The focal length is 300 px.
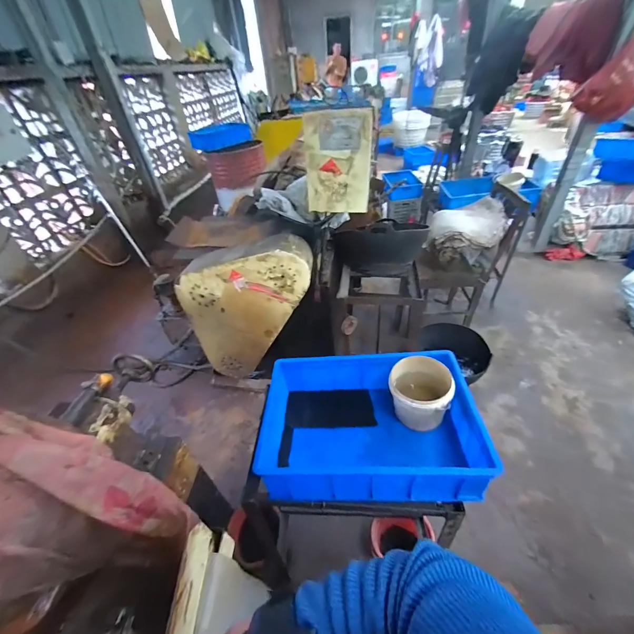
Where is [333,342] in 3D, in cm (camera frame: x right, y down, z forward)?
(8.4, 13.3, 157.6)

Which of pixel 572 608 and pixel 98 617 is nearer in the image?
pixel 98 617

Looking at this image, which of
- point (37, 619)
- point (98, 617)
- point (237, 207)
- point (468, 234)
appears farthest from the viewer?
point (237, 207)

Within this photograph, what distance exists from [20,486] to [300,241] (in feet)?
3.239

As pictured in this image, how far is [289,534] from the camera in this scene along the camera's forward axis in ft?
4.112

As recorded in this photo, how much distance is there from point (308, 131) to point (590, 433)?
1.824m

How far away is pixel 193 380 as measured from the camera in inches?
74.72

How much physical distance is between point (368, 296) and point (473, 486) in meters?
1.421

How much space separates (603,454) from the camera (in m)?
1.376

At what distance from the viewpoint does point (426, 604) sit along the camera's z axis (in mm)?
246

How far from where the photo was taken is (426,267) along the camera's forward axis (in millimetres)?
1780

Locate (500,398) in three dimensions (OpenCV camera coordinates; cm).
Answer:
(95.6, 42.6, 157.5)

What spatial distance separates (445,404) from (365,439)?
0.241m

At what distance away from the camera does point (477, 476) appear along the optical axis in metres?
0.628

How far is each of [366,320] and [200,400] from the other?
1.148 meters

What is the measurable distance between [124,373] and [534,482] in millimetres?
1657

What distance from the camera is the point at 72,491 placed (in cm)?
49.8

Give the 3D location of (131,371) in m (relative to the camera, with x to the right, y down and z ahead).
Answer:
(-0.527, 0.155, 0.858)

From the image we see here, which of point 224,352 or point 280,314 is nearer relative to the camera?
point 280,314

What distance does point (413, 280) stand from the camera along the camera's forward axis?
1.410 meters

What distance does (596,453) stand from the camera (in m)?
1.407

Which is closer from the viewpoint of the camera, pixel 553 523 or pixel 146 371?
pixel 146 371

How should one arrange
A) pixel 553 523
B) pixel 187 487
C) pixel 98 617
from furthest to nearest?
pixel 553 523, pixel 187 487, pixel 98 617
